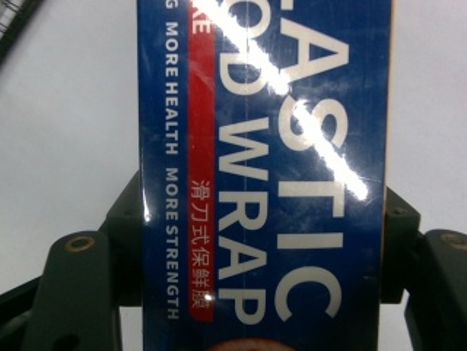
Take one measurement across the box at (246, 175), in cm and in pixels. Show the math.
Actual size ≈ 5.0 cm
Edges: (140, 175), (384, 175)
Apparent size = 384 - 140 = 244 px
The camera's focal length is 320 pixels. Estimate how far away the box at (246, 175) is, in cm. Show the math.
Depth = focal length · actual size / apparent size = 320 · 5.0 / 244 = 6.6 cm
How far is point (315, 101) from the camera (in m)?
0.063
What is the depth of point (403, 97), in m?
0.195
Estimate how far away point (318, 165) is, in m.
0.065
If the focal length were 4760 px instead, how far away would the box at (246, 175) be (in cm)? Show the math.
Depth = focal length · actual size / apparent size = 4760 · 5.0 / 244 = 97.5 cm
